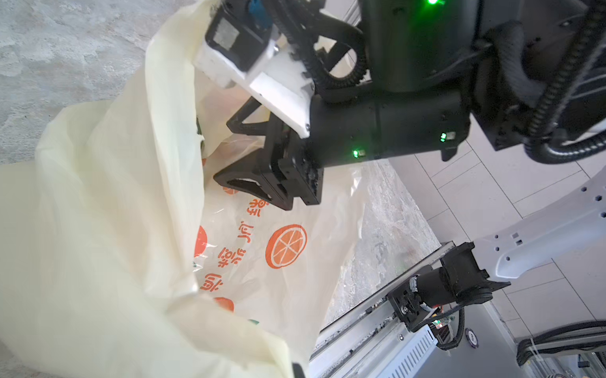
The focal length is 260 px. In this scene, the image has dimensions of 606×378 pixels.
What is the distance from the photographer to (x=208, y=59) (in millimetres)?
147

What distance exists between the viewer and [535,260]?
388mm

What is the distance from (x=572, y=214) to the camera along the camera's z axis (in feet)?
1.15

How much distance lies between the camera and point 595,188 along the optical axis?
1.117 ft

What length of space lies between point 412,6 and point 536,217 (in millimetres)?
395

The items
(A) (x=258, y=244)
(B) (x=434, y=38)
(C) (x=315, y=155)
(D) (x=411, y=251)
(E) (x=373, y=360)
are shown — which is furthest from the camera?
(D) (x=411, y=251)

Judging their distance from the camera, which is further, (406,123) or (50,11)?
(50,11)

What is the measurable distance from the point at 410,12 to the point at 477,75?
53mm

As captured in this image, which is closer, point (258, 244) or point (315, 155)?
point (315, 155)

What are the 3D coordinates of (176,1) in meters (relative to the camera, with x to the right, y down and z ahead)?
(-0.254, -0.349, 0.547)

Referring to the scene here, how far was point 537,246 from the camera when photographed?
1.242 ft

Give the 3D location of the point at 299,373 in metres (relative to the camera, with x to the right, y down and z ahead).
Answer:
(-0.001, 0.047, 0.068)

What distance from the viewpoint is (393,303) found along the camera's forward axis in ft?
1.59

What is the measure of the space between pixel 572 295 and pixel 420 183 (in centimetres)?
41.5

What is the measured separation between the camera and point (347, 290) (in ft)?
1.44

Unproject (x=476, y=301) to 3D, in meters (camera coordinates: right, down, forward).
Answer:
(0.296, 0.183, 0.461)

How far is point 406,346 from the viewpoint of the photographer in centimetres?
45.3

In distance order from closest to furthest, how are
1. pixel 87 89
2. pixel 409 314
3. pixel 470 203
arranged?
pixel 87 89 < pixel 409 314 < pixel 470 203

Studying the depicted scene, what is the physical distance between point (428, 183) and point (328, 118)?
2.365 ft

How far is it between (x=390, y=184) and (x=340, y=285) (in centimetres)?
39.6

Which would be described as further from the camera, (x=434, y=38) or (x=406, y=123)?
(x=406, y=123)

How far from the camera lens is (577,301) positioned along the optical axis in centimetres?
64.3

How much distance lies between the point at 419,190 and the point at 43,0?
880mm
